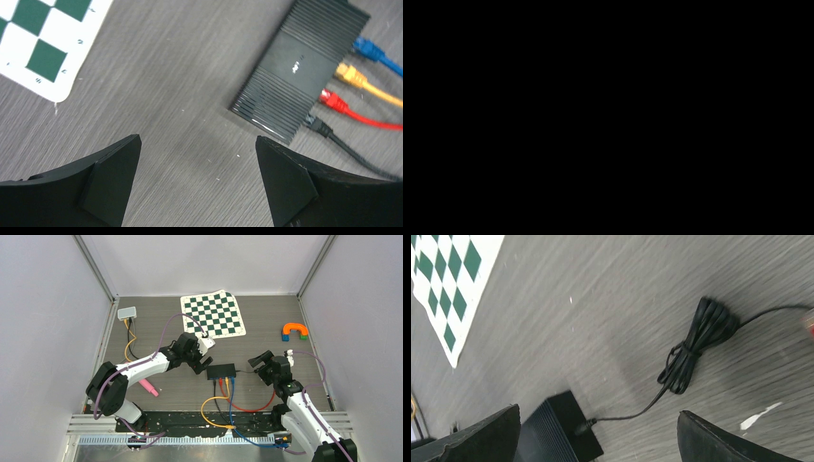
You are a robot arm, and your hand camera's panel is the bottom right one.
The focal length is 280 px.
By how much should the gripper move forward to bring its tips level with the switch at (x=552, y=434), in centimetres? I'd say 3.9 centimetres.
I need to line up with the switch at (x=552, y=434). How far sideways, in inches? It comes to 1.6 inches left.
